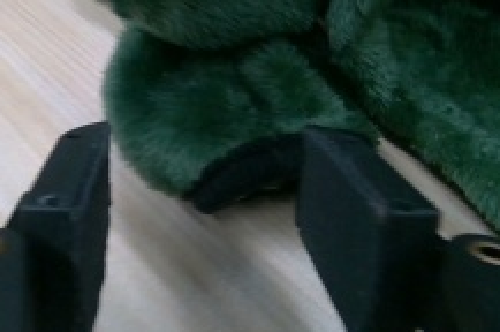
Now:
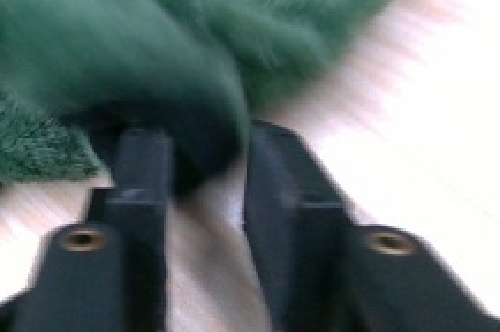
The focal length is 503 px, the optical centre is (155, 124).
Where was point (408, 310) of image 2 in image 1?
on the gripper
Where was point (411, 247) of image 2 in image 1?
on the gripper
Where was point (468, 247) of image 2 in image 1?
out of view
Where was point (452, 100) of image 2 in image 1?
out of view
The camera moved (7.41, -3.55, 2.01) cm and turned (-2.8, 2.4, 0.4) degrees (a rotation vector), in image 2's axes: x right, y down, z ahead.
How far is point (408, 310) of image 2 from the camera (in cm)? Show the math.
In image 1: it moves with the camera, so can't triangulate
Depth by eye ≈ 5.5 cm
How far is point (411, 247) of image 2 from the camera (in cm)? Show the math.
In image 1: it moves with the camera, so can't triangulate
Depth by eye ≈ 6.6 cm
